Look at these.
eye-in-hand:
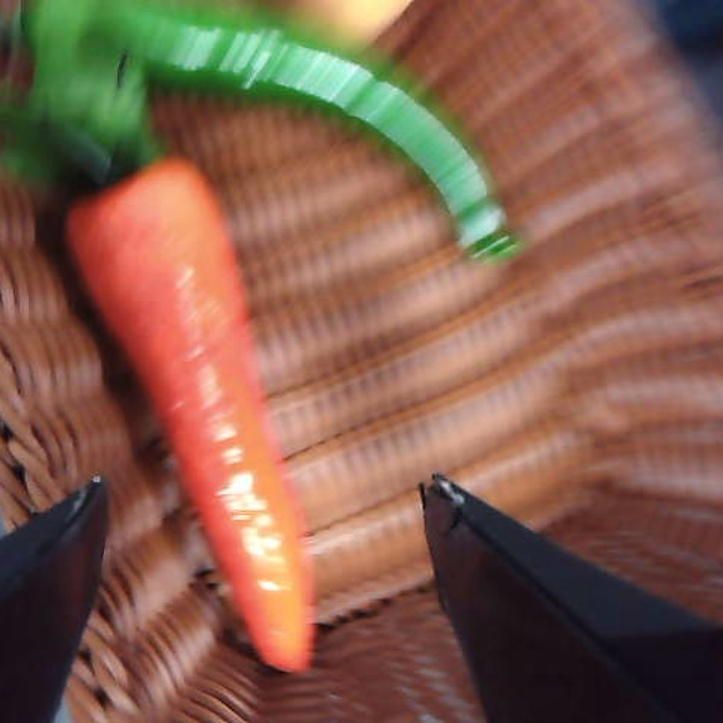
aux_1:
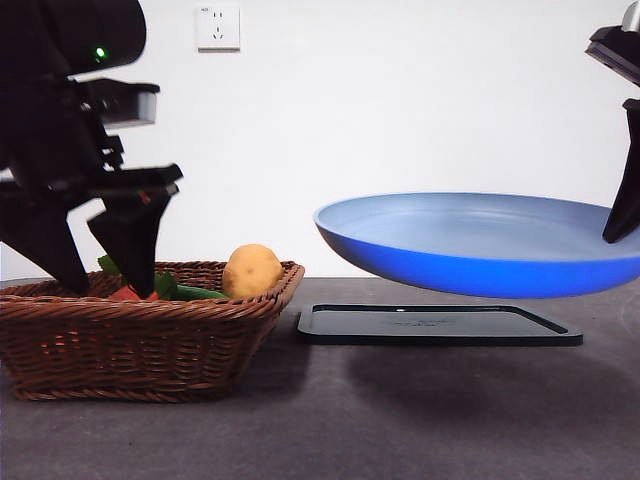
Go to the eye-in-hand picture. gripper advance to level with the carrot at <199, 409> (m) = 0.063
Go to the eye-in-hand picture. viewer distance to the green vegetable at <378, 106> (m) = 0.218
